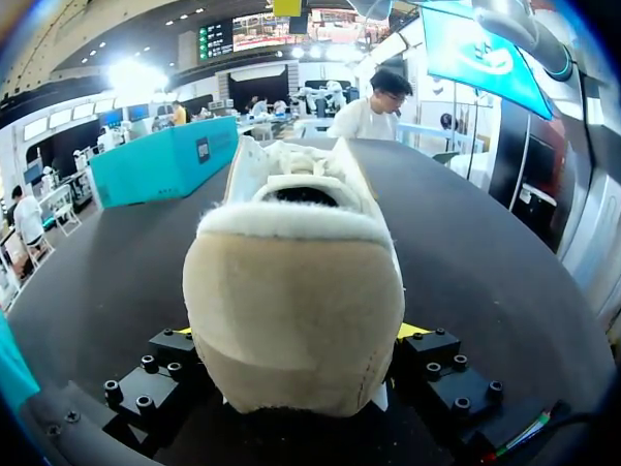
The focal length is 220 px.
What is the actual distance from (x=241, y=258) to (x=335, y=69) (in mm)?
6719

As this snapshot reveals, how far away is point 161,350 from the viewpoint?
0.057m

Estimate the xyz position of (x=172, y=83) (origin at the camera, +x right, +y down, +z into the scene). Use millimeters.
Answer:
(-4231, -4673, 4536)

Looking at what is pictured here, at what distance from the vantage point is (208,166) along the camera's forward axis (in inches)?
17.65

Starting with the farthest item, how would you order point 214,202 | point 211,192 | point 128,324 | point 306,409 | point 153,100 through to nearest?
point 153,100
point 211,192
point 214,202
point 128,324
point 306,409

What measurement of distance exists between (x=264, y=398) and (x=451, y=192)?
453 mm

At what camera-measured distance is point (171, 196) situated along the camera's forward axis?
1.197 ft

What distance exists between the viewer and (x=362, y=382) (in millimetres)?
51

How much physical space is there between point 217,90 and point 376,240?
697.5 cm

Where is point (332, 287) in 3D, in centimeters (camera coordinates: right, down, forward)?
(0.5, 1.2, 4.6)

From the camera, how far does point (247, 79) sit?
16.172ft

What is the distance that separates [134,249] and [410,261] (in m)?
0.340

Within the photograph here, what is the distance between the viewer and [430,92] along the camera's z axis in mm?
3227

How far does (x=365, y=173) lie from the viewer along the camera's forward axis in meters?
0.449

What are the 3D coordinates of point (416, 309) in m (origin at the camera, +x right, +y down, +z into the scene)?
(0.085, 0.061, 0.153)

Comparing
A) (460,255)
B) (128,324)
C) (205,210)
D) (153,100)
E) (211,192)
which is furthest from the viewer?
(153,100)

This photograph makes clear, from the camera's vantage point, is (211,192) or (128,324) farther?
(211,192)

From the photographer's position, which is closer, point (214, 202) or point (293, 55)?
point (214, 202)

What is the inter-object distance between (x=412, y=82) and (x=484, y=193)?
515.1cm

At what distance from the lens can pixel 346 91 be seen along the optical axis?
9.777 feet

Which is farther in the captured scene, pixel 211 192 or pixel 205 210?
pixel 211 192

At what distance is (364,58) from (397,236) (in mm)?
6582

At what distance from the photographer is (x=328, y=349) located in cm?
4.7
